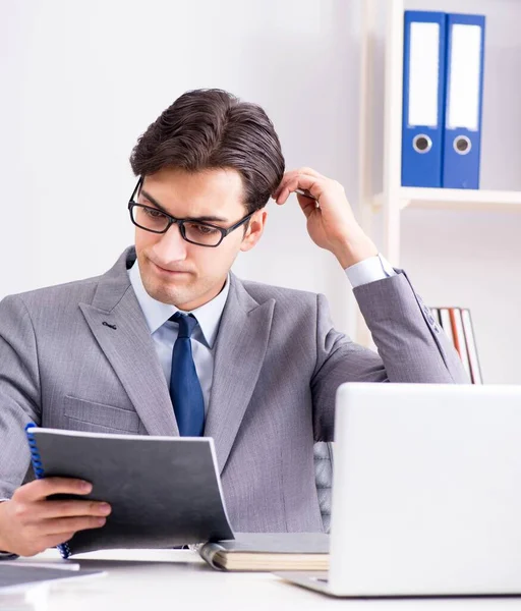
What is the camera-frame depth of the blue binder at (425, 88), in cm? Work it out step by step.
Edges: (425, 12), (421, 187)
Real size across the view ≈ 30.3 cm
Size in pixels = sqrt((425 - 421)^2 + (187 - 12)^2) = 175 px
Focal length ≈ 1680 px
Depth = focal length * real size / size in pixels = 1680 * 30.3 / 175 = 290.9 cm
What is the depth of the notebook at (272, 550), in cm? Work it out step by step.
Edges: (199, 552), (328, 552)
Real size across the view ≈ 15.5 cm
Size in pixels = 328 - 199 = 129 px
Depth = focal length * real size / size in pixels = 1680 * 15.5 / 129 = 201.9 cm
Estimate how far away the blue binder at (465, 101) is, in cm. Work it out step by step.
Edges: (466, 15), (460, 189)
Real size across the view ≈ 30.2 cm
Size in pixels = sqrt((466 - 460)^2 + (189 - 15)^2) = 174 px
Depth = focal length * real size / size in pixels = 1680 * 30.2 / 174 = 291.6 cm
